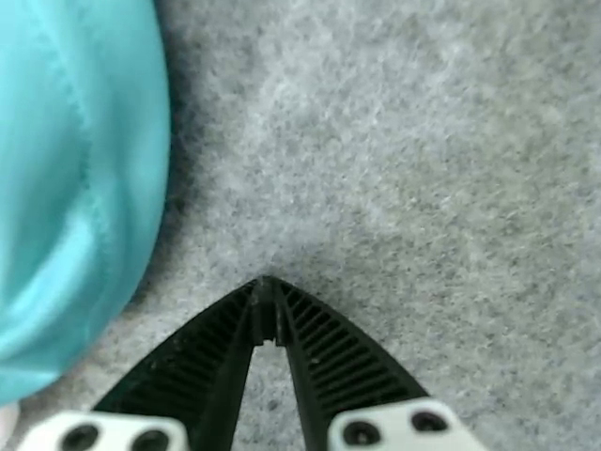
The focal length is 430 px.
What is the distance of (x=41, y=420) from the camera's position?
0.434 ft

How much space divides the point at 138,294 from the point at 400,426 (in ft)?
0.25

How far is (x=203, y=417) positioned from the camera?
0.08m

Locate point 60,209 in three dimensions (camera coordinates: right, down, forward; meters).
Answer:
(-0.039, -0.002, 0.073)

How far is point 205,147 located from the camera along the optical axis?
10.5 centimetres

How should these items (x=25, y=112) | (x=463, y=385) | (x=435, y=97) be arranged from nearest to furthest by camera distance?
(x=25, y=112) < (x=435, y=97) < (x=463, y=385)

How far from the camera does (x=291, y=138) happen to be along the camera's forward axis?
0.346 feet

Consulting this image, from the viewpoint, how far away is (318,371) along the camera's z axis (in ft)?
0.28

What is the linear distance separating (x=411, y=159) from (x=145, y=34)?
2.71 inches

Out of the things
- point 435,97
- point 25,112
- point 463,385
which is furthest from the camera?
point 463,385

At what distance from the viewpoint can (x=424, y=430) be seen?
73 millimetres

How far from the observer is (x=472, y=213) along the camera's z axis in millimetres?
116

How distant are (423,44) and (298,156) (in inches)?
1.53

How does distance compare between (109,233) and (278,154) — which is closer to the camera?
(109,233)

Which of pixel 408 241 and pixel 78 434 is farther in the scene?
pixel 408 241

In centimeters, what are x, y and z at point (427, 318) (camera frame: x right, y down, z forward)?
(4.1, 2.9, 12.6)

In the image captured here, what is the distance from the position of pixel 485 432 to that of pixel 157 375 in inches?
4.56

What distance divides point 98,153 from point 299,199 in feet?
0.17

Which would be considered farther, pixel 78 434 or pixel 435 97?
pixel 435 97

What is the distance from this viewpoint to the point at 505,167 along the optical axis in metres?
0.11

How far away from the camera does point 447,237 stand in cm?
11.8

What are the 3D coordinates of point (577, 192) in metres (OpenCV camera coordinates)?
(0.077, -0.008, 0.115)
